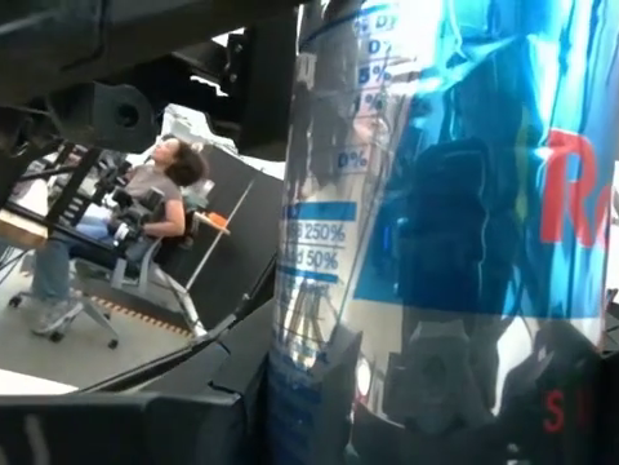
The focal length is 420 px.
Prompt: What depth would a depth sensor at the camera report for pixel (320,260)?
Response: approximately 2.7 inches

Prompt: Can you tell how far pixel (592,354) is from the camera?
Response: approximately 2.4 inches

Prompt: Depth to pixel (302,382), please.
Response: approximately 2.7 inches

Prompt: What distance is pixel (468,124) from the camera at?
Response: approximately 2.3 inches

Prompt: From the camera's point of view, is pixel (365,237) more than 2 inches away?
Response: yes

